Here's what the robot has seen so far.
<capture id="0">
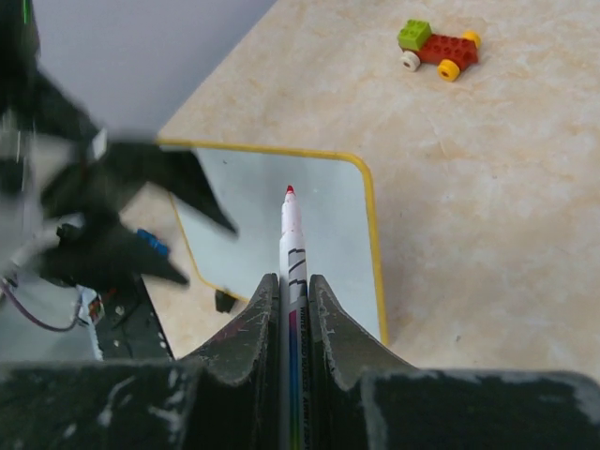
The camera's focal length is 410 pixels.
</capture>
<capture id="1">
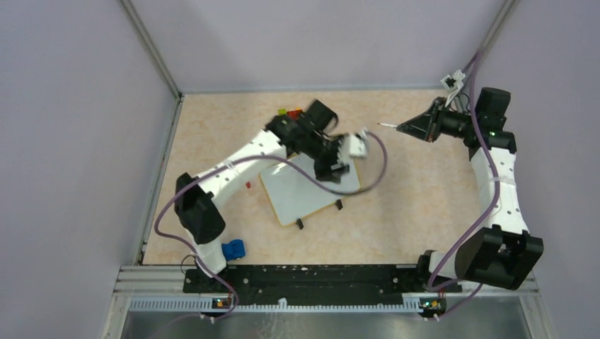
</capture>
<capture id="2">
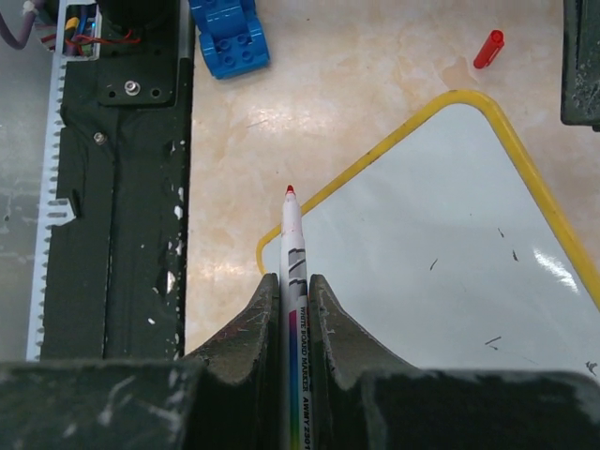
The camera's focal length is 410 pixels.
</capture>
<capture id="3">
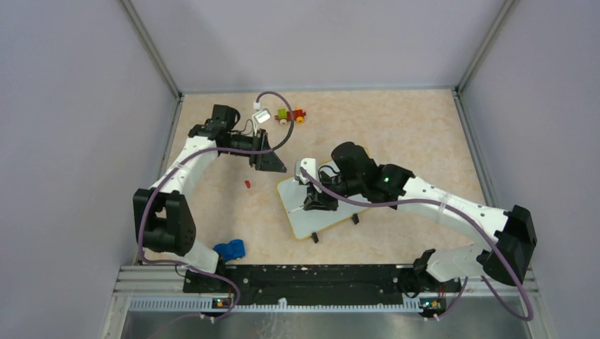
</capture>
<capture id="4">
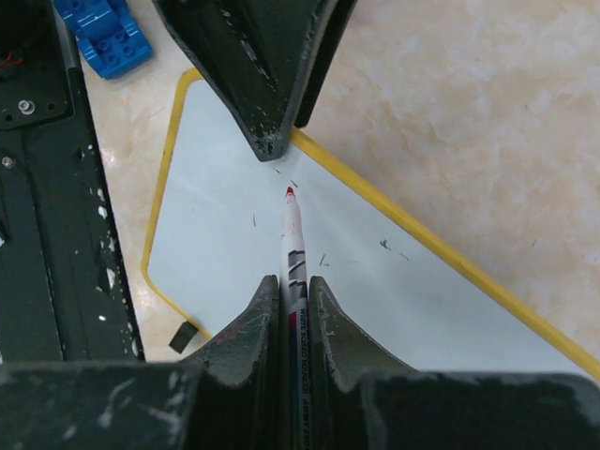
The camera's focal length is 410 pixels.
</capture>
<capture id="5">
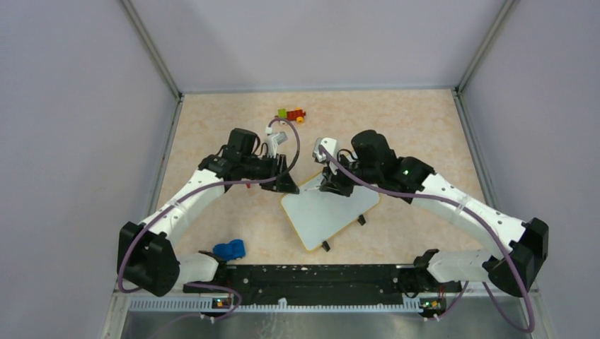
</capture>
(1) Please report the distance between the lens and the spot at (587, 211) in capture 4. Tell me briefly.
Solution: I'd say 14.2 in.
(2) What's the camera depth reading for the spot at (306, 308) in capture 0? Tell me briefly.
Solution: Estimated at 4.3 in.
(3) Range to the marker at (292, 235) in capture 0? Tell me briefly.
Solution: I'd estimate 6.2 in.
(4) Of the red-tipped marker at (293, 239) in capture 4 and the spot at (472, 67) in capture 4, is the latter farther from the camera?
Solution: yes
